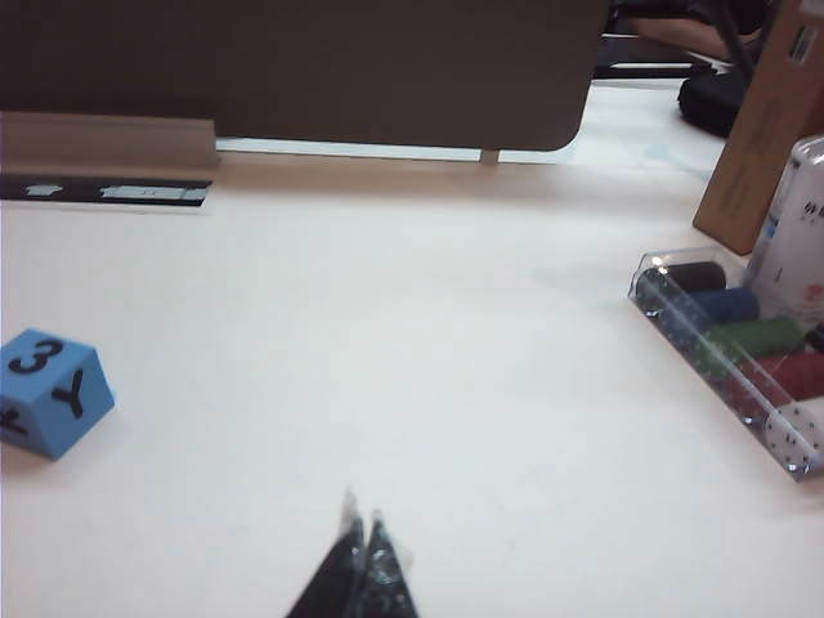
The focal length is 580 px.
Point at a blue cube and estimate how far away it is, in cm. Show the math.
Location: (56, 393)
Edge pixels: (56, 336), (56, 458)
Apparent span = 458 - 336 = 122 px
Physical span ≈ 7.3 cm
Distance from the camera = focal length × physical span / apparent span = 580 × 7.3 / 122 = 34.7 cm
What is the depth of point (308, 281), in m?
0.517
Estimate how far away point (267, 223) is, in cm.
59.2
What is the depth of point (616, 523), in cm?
34.5
